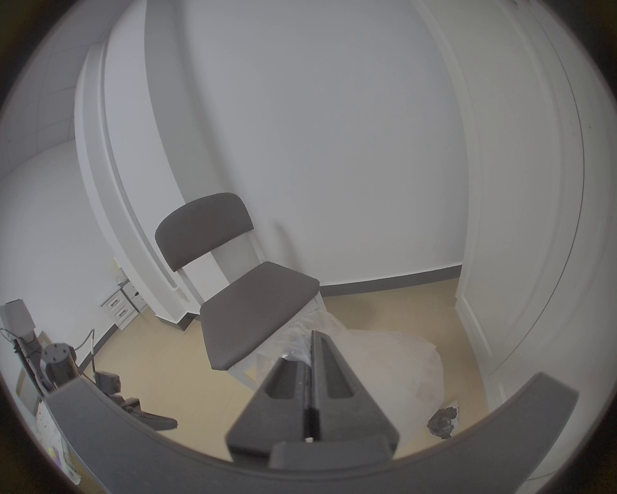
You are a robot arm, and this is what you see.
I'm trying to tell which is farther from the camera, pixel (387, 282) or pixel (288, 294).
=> pixel (387, 282)
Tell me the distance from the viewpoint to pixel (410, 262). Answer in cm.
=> 80.5
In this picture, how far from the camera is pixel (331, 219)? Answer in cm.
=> 79.5
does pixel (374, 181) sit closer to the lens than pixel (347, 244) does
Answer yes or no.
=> Yes.
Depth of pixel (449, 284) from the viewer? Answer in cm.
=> 75.5
